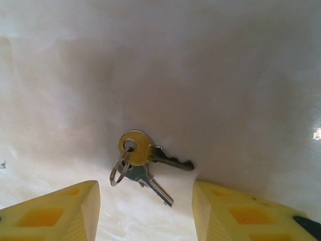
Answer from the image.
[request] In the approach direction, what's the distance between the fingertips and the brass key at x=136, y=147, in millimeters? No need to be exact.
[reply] 7 mm
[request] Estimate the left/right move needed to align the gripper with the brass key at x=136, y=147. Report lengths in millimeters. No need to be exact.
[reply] left 4 mm
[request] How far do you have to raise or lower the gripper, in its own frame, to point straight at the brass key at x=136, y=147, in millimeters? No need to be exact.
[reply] up 17 mm
